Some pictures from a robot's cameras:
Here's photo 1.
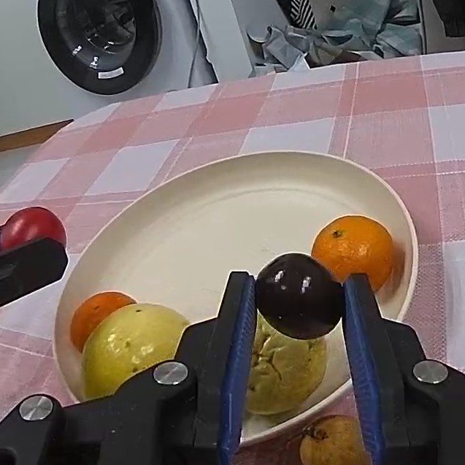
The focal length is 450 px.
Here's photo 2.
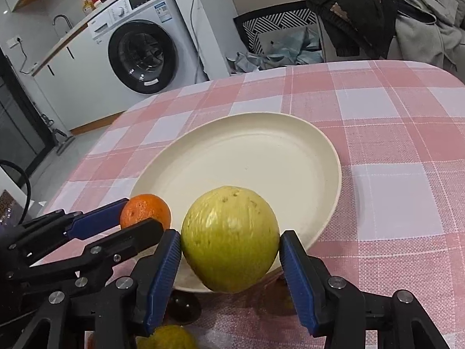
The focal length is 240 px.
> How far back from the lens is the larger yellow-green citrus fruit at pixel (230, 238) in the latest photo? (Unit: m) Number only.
0.10
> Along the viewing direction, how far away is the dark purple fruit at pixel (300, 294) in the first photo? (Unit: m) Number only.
0.12
